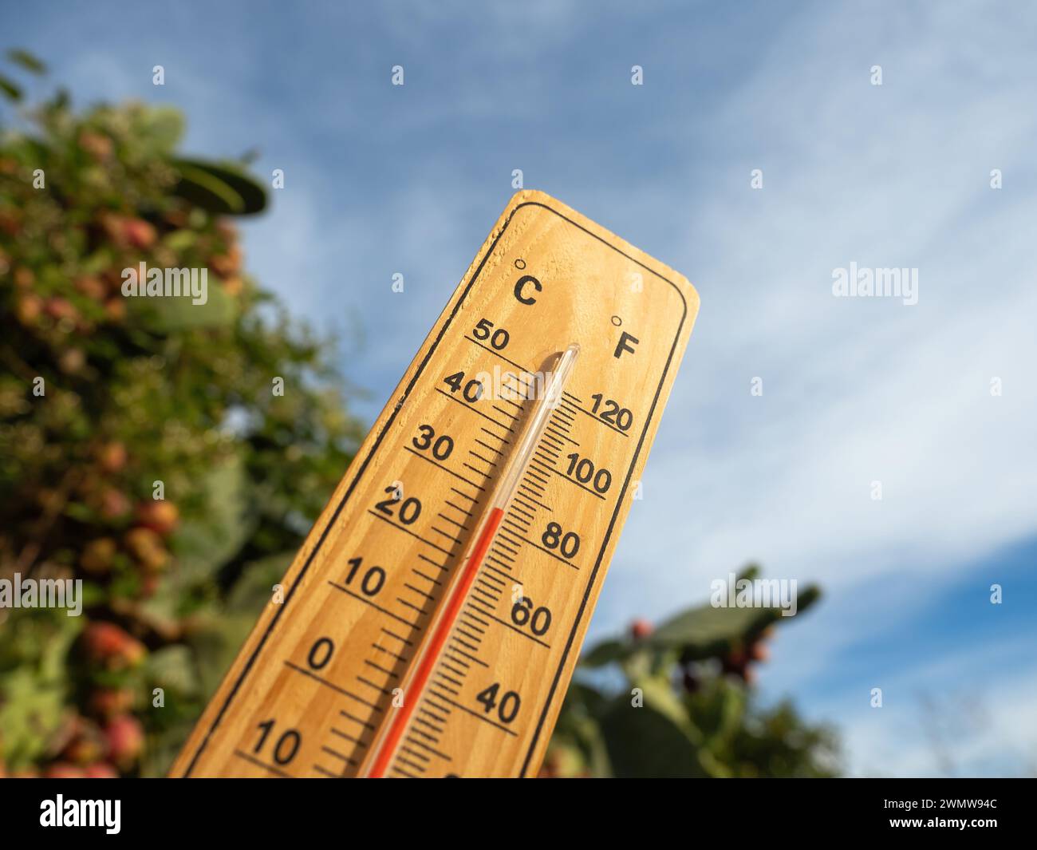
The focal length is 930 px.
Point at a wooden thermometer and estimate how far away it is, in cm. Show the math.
Position in the image: (466, 524)
Opposite edges: (321, 773), (632, 246)
Span in the image = √((632 − 321)² + (773 − 246)²) = 612 px
Actual span ≈ 13.0 cm
Depth = focal length × actual span ÷ span in the image = 930 × 13.0 ÷ 612 = 19.8 cm
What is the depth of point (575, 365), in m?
0.215
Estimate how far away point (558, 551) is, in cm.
20.2
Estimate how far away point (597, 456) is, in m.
0.211
